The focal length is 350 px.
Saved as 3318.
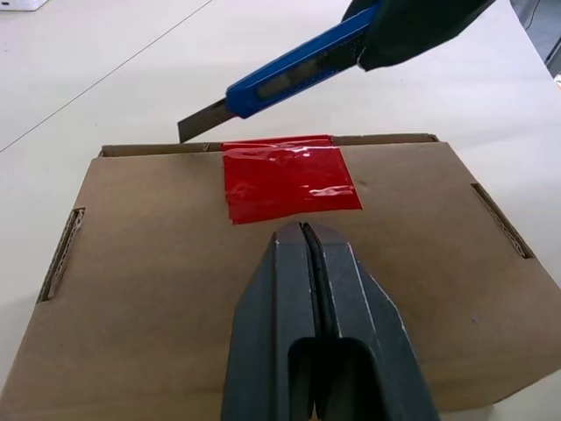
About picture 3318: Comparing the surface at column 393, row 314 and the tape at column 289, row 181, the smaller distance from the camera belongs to the surface at column 393, row 314.
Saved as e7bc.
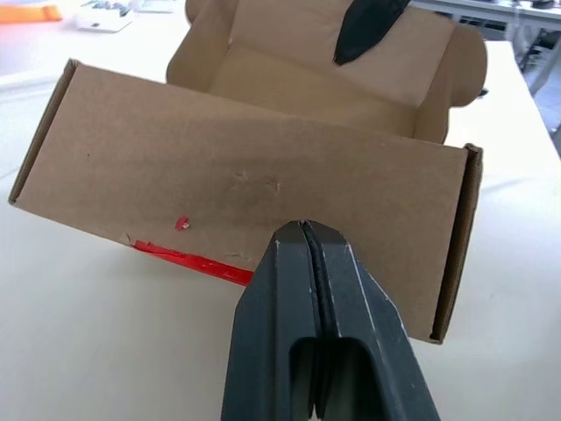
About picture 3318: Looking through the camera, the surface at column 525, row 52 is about 15 in away.
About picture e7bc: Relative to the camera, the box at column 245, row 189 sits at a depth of 4 in.
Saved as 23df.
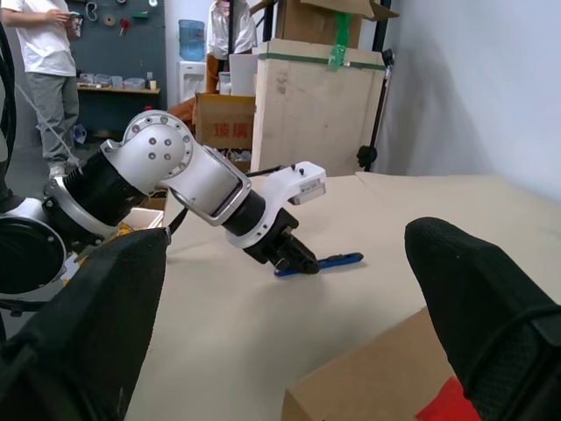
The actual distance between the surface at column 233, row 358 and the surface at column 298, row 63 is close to 36 in.
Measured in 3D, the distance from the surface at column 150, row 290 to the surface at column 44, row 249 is 9 in.
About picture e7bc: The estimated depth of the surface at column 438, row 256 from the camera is 4 in.
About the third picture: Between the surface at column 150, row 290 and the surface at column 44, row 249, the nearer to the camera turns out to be the surface at column 150, row 290.
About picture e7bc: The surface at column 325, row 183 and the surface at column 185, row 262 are 2 in apart.
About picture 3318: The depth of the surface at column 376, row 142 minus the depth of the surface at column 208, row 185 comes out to 1 in.
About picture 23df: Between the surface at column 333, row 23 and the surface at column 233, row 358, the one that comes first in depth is the surface at column 233, row 358.
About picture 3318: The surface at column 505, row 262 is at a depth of 4 in.
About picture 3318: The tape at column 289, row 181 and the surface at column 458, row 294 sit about 3 in from each other.
